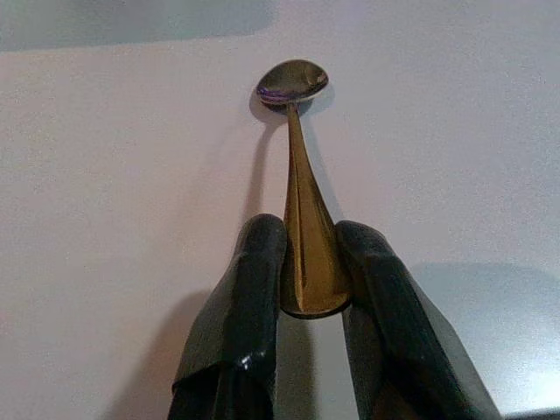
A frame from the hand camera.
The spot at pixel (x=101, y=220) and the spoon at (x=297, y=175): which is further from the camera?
the spot at pixel (x=101, y=220)

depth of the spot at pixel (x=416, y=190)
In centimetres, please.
13.8 centimetres

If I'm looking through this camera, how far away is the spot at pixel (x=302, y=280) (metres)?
0.091 metres

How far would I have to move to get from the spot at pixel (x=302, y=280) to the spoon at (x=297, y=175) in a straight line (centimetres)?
3.9 centimetres

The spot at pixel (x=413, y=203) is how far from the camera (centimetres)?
13.5 centimetres

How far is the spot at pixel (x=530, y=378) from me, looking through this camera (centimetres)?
9.7 centimetres

